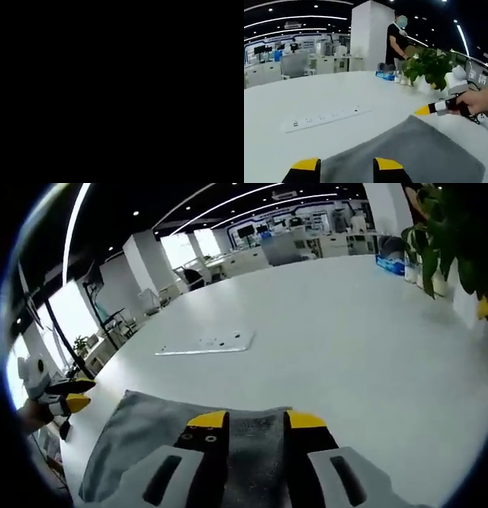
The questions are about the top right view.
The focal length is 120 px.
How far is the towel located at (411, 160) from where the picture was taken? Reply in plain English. It's 20.5cm away.
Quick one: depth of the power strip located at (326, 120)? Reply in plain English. Somewhere near 31.1cm.
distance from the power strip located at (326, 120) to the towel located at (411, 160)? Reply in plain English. I'd say 25.0cm.
